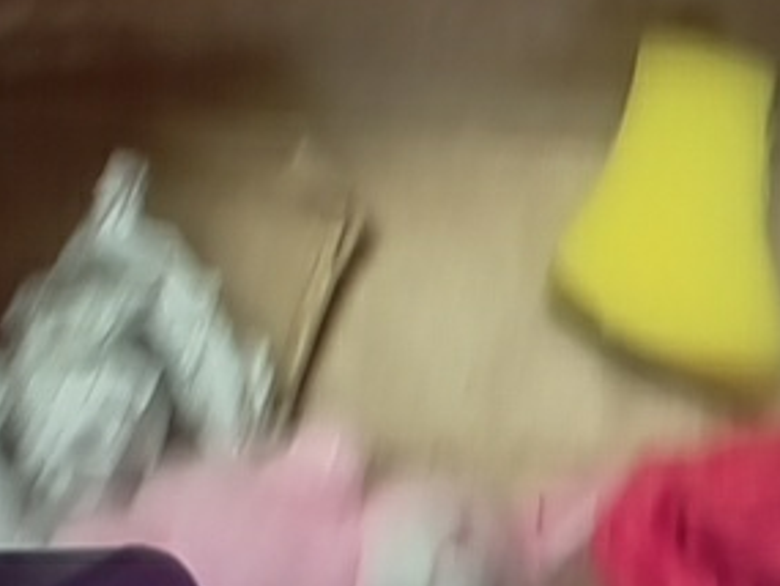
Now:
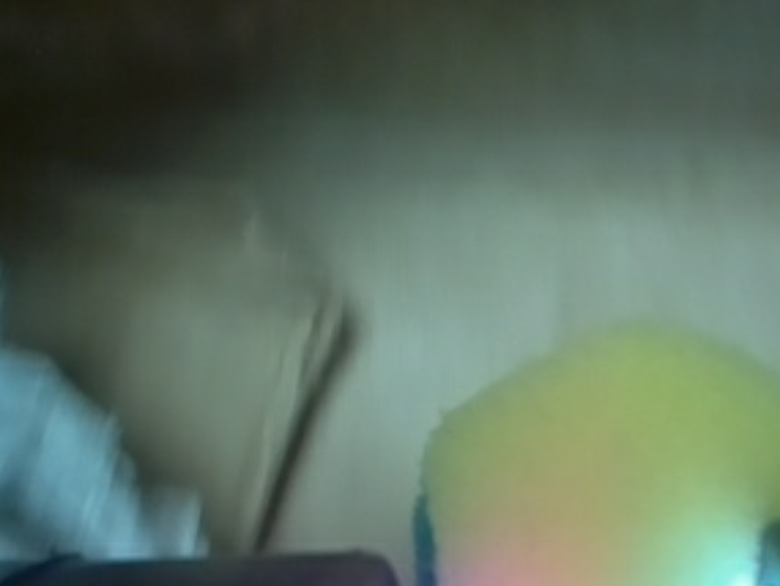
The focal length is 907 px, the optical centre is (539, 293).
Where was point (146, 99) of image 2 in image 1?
[226, 63]
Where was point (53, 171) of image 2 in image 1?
[158, 113]
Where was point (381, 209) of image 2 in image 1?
[395, 145]
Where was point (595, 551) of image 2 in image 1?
[543, 392]
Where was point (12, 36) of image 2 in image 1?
[133, 14]
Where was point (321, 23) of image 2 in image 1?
[354, 8]
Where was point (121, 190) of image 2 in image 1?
[207, 127]
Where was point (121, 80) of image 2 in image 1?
[209, 48]
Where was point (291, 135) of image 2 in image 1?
[331, 90]
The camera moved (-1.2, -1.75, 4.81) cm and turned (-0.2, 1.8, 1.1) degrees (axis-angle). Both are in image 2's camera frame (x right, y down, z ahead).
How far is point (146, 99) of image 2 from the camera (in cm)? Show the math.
In image 1: (226, 63)
Lens distortion: small
Without the rotation = (226, 63) rotated by (0.2, -1.8, -1.1) degrees = (189, 63)
Disparity in x = 189 - 146 = 43 px
Pixels from centre = 189 - 539 = -350 px
Depth = (focal length * move right - pixels from centre * move ahead) / disparity = (907 * (-1.2) - (-350) * 4.81) / 43 = (-1088.4 - (-1683.5)) / 43 = 595.1 / 43 = 13.8 cm
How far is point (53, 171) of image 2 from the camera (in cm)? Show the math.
In image 1: (158, 113)
Lens distortion: too large to triangulate
Estimated depth ≈ 13.1 cm
